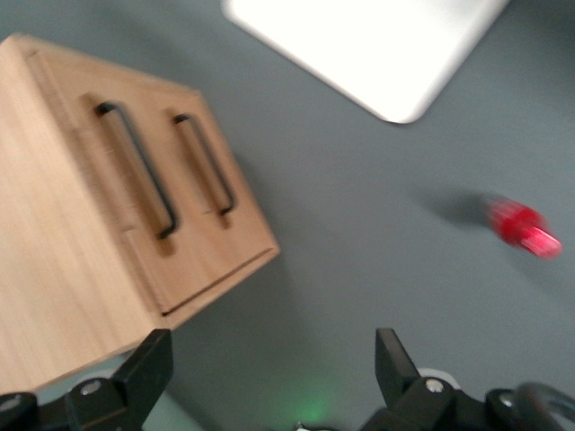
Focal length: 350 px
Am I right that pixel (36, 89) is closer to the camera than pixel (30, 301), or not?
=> yes
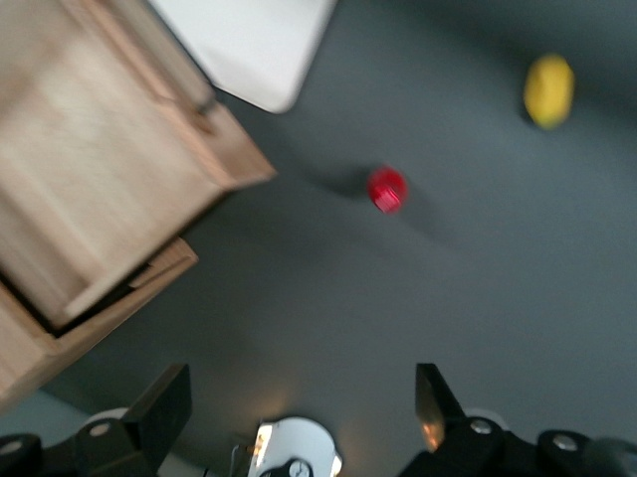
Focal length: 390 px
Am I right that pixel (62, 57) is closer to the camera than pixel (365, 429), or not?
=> yes
